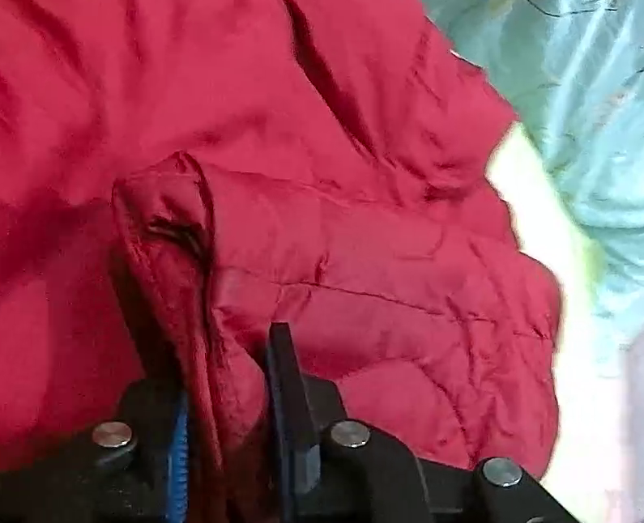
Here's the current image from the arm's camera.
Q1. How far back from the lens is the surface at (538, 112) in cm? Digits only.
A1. 54.5

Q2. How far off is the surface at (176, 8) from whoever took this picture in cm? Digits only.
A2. 15.1

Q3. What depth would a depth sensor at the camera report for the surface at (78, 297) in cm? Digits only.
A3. 11.3

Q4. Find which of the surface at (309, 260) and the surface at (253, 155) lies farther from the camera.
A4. surface at (253, 155)

